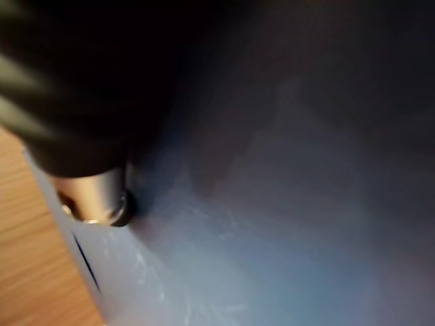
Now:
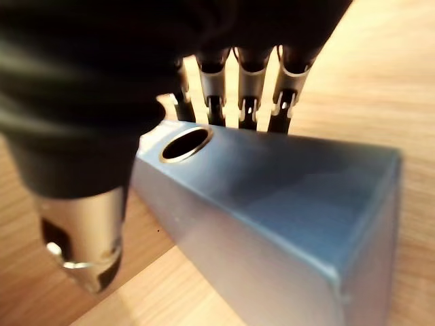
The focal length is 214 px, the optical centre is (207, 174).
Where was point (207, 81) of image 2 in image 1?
moved
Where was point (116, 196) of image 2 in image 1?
moved
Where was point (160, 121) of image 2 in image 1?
moved
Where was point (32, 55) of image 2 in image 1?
on the gripper
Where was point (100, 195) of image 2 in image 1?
moved
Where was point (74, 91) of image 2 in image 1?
on the gripper
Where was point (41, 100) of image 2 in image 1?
on the gripper
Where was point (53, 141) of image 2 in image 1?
on the gripper
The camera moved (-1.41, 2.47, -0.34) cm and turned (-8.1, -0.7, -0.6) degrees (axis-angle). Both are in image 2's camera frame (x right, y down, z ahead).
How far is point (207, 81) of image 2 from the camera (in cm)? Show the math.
Match in image 1: it moved, so can't triangulate
Depth by eye: about 15.3 cm
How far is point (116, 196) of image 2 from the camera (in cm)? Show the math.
Match in image 1: it moved, so can't triangulate
Depth by eye: about 8.8 cm
